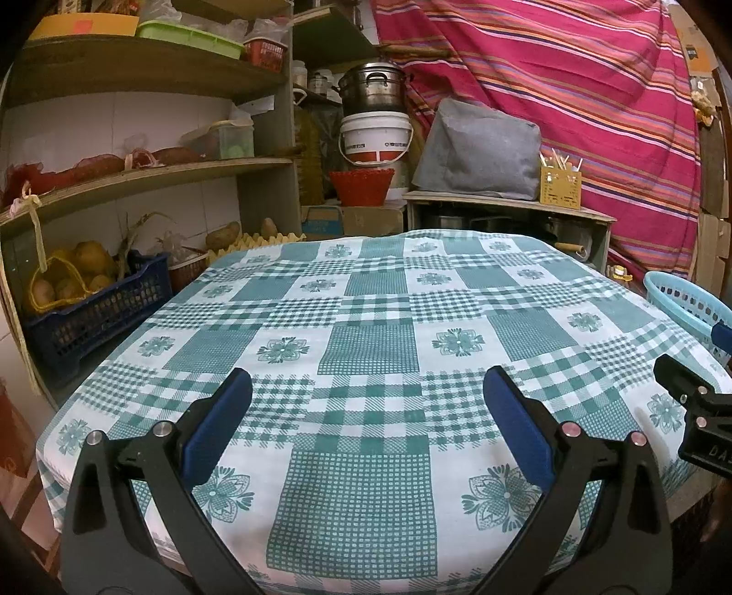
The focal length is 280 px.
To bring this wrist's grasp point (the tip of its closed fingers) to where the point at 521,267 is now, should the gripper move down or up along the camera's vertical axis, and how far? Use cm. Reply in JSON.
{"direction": "up", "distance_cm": 7.5}

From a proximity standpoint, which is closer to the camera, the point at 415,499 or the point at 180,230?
the point at 415,499

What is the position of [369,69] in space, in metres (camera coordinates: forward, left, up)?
(0.878, -0.014, 0.889)

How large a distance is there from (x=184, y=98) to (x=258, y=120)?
0.937 feet

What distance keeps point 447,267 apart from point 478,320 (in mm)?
169

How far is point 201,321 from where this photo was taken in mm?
304

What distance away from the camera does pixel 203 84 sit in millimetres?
574

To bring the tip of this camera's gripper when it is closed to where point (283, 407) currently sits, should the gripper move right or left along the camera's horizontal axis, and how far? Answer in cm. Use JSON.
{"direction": "left", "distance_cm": 5.8}

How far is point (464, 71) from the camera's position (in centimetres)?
93.7

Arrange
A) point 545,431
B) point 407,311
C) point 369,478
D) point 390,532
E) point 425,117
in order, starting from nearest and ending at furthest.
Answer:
point 545,431, point 390,532, point 369,478, point 407,311, point 425,117

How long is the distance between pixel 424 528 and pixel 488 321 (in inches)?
8.56

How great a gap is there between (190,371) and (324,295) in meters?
0.190

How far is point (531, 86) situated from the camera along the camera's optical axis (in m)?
0.831

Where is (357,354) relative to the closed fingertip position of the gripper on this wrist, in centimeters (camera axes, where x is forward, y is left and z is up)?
(10.8, 0.7, -1.9)

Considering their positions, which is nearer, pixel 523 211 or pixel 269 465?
pixel 269 465

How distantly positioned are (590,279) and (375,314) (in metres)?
0.349

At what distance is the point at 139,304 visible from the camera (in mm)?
417

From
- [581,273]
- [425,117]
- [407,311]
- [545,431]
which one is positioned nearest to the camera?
[545,431]

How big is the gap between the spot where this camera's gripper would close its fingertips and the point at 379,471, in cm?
6.5

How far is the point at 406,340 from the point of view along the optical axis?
254 mm

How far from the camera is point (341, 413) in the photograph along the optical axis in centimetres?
17.7

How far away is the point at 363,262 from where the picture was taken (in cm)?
47.3

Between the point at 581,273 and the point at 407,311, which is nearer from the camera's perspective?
the point at 407,311

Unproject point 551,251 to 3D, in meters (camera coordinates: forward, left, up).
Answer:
(0.486, -0.382, 0.083)

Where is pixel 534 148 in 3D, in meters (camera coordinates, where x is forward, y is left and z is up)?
(0.764, -0.585, 0.498)

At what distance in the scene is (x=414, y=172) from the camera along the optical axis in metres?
1.128
